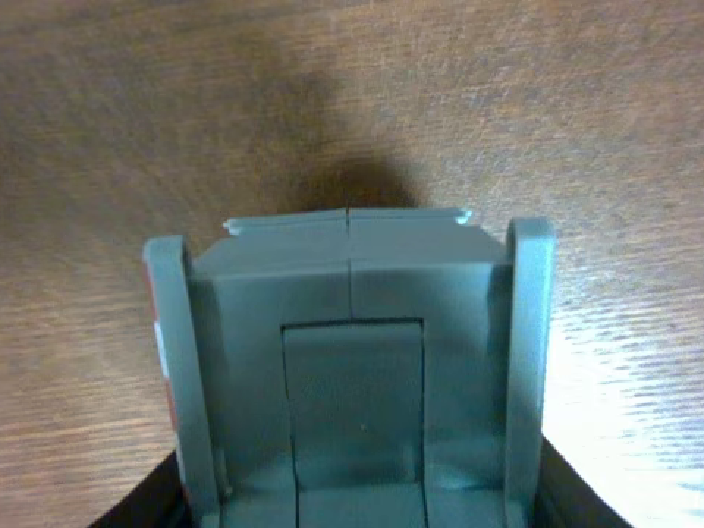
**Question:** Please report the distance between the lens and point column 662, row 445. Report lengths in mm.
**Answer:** 154 mm.

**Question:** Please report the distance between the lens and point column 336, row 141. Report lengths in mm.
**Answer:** 121 mm.

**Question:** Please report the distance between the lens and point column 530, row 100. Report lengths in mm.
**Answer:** 122 mm.

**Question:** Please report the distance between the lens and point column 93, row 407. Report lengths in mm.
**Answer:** 135 mm.

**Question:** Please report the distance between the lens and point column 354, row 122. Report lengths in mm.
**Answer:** 120 mm.

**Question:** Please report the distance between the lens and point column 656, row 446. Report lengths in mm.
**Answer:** 154 mm.

